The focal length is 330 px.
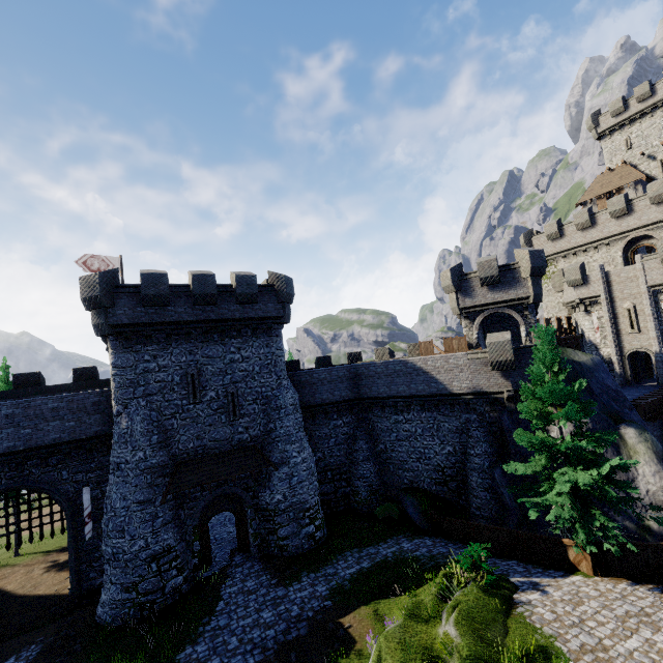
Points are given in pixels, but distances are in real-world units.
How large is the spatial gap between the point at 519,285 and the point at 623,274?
14.1 meters

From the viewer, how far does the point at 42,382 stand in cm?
2191

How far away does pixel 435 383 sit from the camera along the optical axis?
2245 cm

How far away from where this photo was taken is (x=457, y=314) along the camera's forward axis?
85.1 feet

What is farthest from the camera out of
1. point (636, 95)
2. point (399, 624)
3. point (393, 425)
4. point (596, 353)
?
point (636, 95)

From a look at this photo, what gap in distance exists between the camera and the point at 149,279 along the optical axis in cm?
1808

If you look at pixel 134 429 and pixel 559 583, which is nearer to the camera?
pixel 559 583

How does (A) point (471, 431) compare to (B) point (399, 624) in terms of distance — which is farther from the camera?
(A) point (471, 431)

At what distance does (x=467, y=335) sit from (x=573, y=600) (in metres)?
17.1

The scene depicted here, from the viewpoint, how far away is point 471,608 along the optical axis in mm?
10523

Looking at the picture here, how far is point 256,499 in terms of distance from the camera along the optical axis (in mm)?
20281

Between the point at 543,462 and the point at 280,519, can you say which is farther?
the point at 280,519

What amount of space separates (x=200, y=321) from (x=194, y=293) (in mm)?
1675

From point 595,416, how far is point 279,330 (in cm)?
1962

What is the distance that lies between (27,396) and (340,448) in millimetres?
20686

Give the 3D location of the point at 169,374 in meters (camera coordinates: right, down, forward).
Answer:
(-9.22, 2.44, 18.84)

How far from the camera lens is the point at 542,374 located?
15086 mm

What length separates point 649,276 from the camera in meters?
27.8

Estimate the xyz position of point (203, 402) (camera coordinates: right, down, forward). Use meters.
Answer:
(-7.54, 4.18, 19.53)

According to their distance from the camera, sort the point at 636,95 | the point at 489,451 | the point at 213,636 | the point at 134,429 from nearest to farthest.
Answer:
the point at 213,636 < the point at 134,429 < the point at 489,451 < the point at 636,95

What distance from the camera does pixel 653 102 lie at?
38.5 meters

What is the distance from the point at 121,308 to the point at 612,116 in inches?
2294

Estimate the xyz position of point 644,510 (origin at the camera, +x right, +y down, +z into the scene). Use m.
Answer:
(15.72, 8.96, 16.62)
